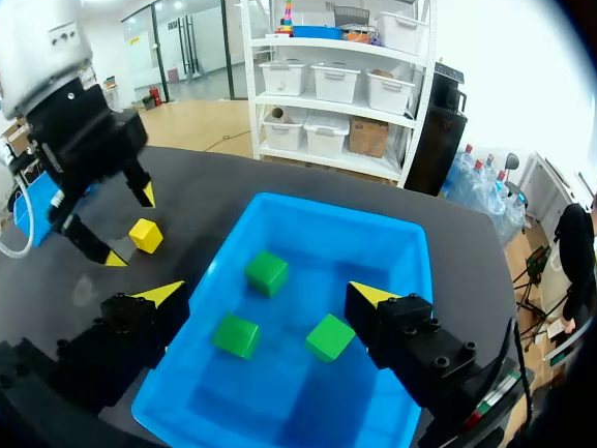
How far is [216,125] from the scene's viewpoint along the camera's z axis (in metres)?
2.17

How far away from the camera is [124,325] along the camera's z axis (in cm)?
5.1

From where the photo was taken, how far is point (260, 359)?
166mm

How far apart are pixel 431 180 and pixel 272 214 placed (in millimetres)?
1562

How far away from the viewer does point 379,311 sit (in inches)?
3.07

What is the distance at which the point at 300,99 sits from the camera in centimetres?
118.0

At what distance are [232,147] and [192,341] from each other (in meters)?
1.93

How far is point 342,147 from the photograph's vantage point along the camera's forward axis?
1503 mm

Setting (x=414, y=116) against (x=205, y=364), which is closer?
(x=205, y=364)

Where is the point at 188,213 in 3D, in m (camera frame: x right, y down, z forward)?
(-0.158, -0.013, 0.288)

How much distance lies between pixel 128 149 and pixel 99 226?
26.8cm

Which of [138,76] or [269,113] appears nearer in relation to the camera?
[269,113]

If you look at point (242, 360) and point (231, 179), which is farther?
point (231, 179)

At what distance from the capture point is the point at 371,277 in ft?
0.74

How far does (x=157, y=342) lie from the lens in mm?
63

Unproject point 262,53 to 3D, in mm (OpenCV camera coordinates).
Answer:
(-258, -1386, 1365)

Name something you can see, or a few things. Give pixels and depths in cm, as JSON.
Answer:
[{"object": "yellow cube", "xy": [146, 236], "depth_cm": 22.1}]

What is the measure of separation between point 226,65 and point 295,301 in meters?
3.44
